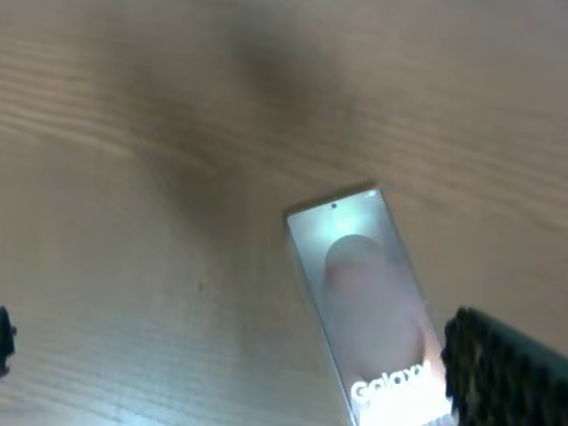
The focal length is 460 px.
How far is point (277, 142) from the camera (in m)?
0.351
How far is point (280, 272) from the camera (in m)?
0.326
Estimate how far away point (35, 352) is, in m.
0.304
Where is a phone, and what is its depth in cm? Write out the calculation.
Pixel: (383, 340)
Edge pixels: (323, 334), (423, 300)
Size in the image = sqrt((423 - 323)^2 + (334 - 300)^2) = 106 px
Actual size ≈ 7.4 cm
Depth = focal length * actual size / size in the image = 460 * 7.4 / 106 = 32.1 cm
